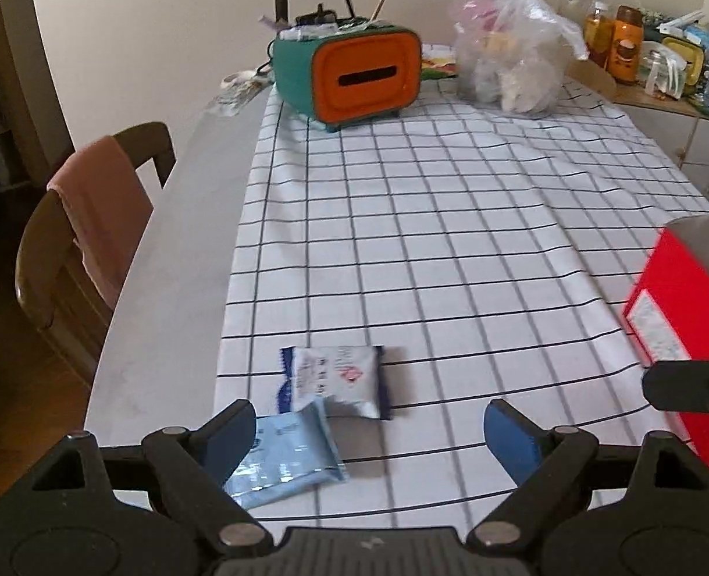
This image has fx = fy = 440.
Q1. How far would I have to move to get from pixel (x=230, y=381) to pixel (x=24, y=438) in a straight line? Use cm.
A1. Around 127.2 centimeters.

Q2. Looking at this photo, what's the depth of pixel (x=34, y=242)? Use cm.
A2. Around 44.8 centimeters.

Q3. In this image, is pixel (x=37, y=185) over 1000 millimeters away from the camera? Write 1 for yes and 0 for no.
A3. 1

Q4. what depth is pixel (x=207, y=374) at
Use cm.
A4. Around 33.0 centimeters.

